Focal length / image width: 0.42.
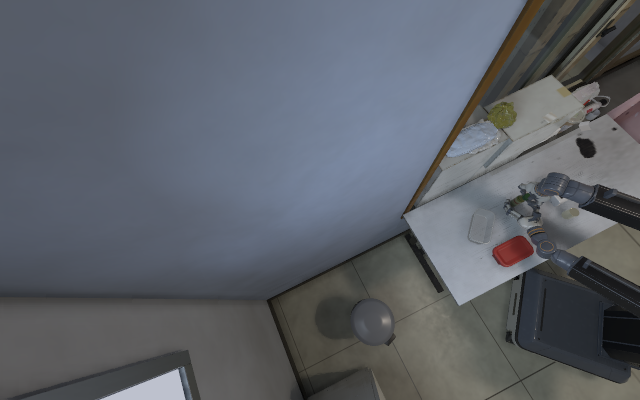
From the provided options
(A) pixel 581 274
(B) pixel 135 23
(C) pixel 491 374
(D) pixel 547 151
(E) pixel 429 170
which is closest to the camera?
(B) pixel 135 23

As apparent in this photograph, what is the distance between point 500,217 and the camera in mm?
1337

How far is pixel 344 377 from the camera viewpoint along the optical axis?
1.831 metres

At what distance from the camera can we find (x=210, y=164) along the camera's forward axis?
0.420 metres

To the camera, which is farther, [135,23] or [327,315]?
[327,315]

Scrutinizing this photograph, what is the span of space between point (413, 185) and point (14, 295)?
3.490 feet

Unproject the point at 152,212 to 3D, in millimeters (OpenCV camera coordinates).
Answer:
(-275, 21, 461)

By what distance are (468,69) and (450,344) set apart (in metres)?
1.864

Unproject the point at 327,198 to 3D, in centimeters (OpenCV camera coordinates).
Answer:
(2.0, -0.4, 76.2)

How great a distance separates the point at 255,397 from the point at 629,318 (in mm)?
1853

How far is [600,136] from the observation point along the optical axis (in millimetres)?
1420

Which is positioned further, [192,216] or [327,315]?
[327,315]

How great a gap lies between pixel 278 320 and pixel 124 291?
4.742 ft

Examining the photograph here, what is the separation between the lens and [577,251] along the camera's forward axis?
193.7 centimetres

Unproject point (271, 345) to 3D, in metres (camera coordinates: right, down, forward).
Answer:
(-0.284, 0.853, 1.645)

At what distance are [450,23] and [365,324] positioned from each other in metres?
1.514

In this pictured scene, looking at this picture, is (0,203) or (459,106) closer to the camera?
(0,203)

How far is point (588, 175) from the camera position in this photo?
1.360 meters

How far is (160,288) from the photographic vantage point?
0.797 meters

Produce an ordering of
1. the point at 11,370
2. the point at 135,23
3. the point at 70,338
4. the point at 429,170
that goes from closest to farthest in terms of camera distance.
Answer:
1. the point at 135,23
2. the point at 11,370
3. the point at 70,338
4. the point at 429,170

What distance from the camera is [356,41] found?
1.117 ft

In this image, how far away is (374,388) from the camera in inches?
53.78

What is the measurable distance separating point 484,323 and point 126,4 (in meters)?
2.263
